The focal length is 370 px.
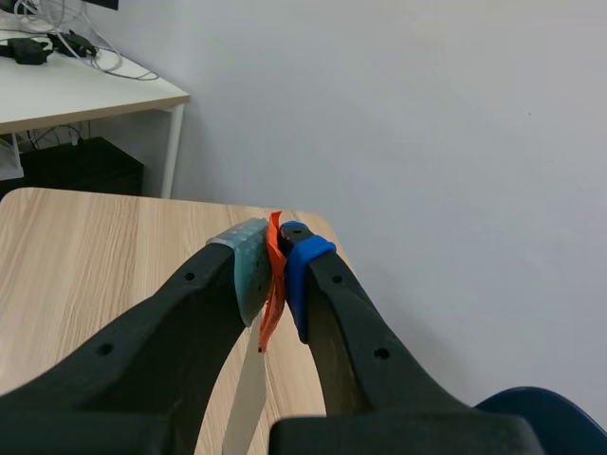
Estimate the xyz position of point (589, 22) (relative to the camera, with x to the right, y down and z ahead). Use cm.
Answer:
(52.9, -38.5, 69.3)

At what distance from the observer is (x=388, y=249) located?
106.7 centimetres

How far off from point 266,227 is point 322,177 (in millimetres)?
993

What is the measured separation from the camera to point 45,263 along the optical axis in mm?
546

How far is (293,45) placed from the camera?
100.7 cm

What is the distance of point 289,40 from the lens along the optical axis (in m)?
1.008

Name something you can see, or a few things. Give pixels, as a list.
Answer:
- plate [245,404]

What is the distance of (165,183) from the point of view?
141.5cm

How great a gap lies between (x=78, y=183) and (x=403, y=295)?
106.6 centimetres

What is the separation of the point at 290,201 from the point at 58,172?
74.2cm

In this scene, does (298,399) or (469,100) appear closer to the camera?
(298,399)

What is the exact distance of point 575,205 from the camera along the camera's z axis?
79.7cm

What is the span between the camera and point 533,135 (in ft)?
2.601

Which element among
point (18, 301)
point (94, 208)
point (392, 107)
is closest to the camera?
point (18, 301)

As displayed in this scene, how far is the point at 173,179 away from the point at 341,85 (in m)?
0.816

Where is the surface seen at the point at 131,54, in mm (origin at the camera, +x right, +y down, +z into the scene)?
(-663, -638, 1366)

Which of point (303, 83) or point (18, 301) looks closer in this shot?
point (18, 301)

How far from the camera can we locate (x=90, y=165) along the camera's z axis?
124.7 cm
